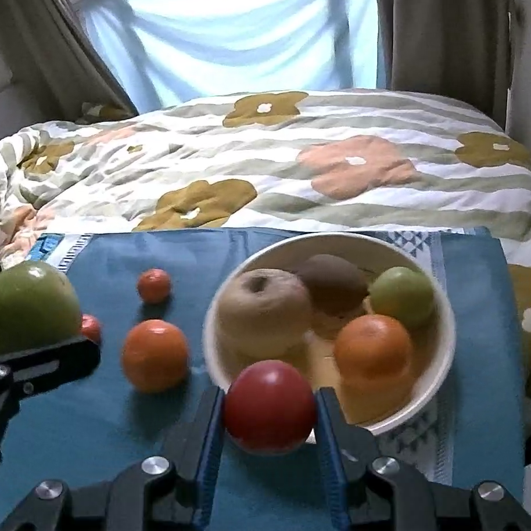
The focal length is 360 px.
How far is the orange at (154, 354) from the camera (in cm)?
29.1
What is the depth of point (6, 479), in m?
0.255
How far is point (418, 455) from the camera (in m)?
0.227
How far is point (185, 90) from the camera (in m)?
1.430
